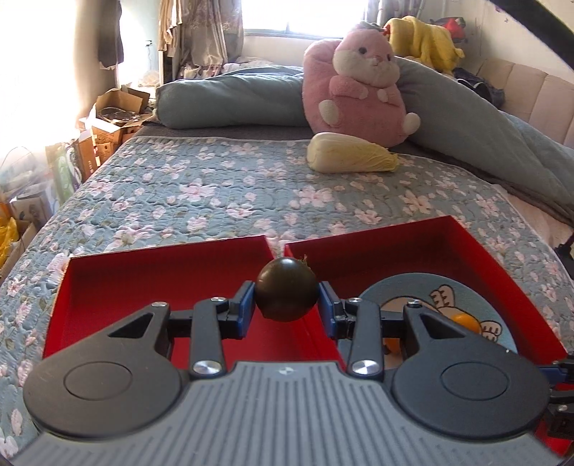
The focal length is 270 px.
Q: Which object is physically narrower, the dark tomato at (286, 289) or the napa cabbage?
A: the dark tomato
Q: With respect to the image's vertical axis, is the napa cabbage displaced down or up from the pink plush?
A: down
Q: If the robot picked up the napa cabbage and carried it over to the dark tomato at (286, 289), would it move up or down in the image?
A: down
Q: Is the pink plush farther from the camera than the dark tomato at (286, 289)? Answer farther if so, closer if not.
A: farther
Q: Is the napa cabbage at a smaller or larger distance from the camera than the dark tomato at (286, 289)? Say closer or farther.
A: farther
